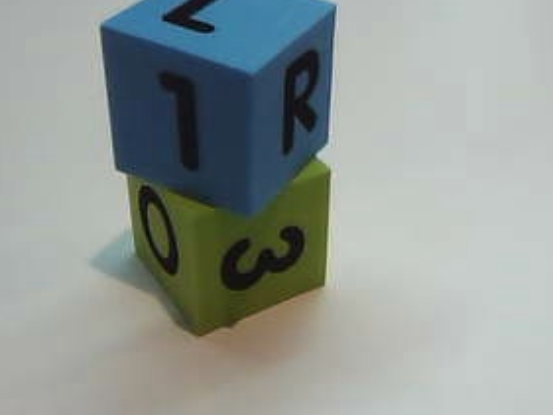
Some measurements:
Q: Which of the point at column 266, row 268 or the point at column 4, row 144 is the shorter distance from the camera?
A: The point at column 266, row 268, by the look of it.
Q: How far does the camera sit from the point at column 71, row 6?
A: The depth is 488 millimetres.
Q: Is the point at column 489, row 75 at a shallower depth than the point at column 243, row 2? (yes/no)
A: no
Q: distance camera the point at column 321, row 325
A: The point at column 321, row 325 sits about 299 millimetres away.
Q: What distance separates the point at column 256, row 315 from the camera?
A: Around 302 millimetres.
